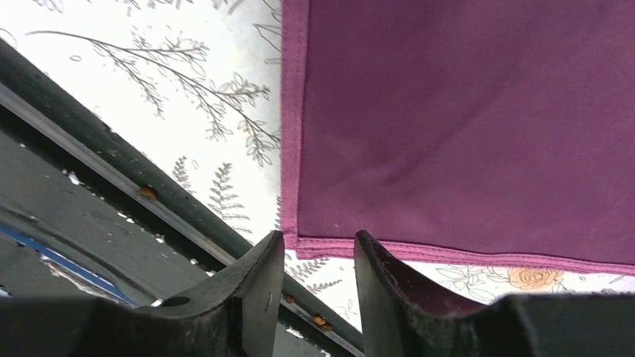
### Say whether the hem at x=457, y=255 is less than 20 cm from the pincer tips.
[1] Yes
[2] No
[1] Yes

